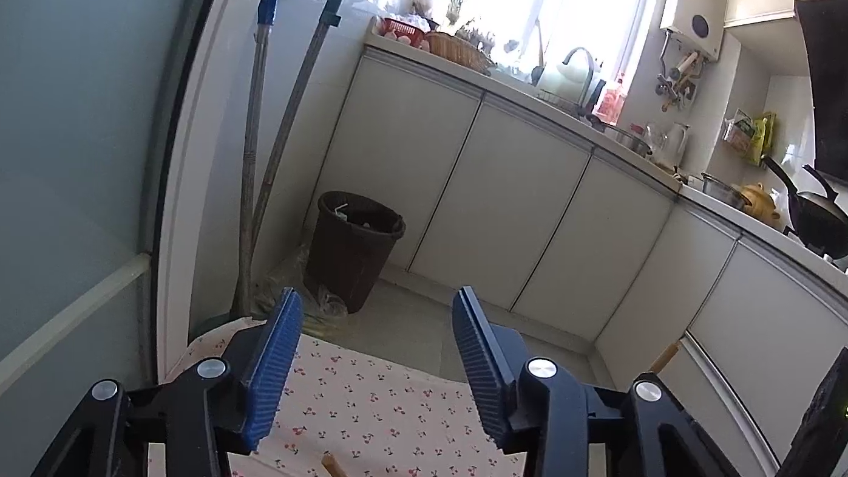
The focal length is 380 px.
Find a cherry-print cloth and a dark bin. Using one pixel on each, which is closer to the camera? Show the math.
Cherry-print cloth: pixel (404, 431), depth ≈ 44.3 cm
Dark bin: pixel (350, 250), depth ≈ 98.8 cm
Depths: 44.3 < 98.8
Answer: cherry-print cloth
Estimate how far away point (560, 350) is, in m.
1.26
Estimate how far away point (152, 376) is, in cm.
36.5
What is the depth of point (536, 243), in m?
1.18
